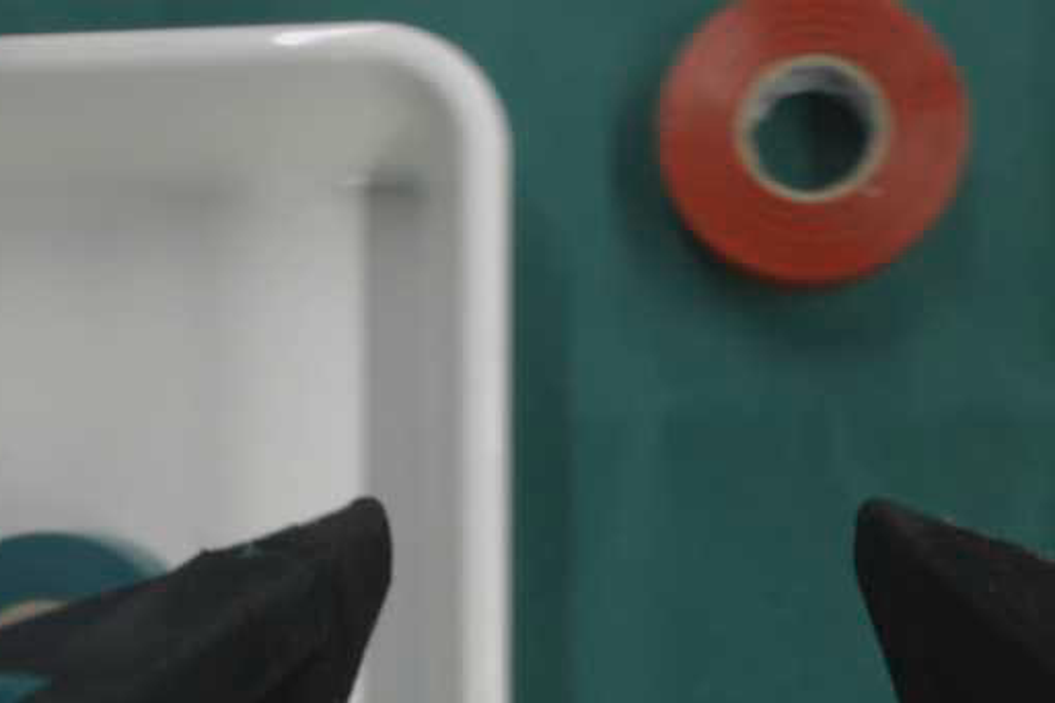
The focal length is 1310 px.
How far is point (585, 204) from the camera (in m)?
0.343
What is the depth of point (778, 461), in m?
0.337
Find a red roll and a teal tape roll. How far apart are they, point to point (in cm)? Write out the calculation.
Red roll: pixel (866, 52), depth ≈ 32.4 cm
Teal tape roll: pixel (21, 570), depth ≈ 31.9 cm
Offset in the image plane ≈ 24.4 cm
Depth offset = 32.4 − 31.9 = 0.5 cm
Distance = √(offset in the image plane² + depth offset²) = √(24.4² + 0.5²) = 24.4 cm
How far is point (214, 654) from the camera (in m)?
0.114
